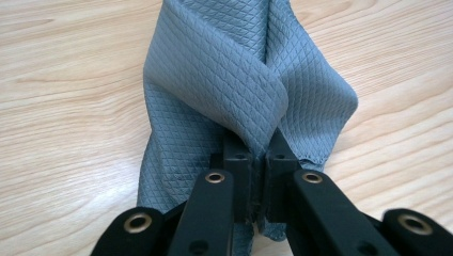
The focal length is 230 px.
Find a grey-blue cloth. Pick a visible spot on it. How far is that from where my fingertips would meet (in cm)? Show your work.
Where the fingertips would meet: at (247, 141), depth ≈ 11.2 cm
Grey-blue cloth: at (239, 76), depth ≈ 7.9 cm
Ahead = object depth - fingertip depth = 7.9 - 11.2 = -3.3 cm
Right of the fingertips ≈ -0.6 cm
Down from the fingertips ≈ -2.4 cm
Straight-line distance = √(ahead² + right² + down²) = √((-3.3)² + (-0.6)² + (-2.4)²) = 4.1 cm
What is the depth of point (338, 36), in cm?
19.1
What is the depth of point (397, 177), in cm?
13.2
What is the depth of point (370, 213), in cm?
12.1
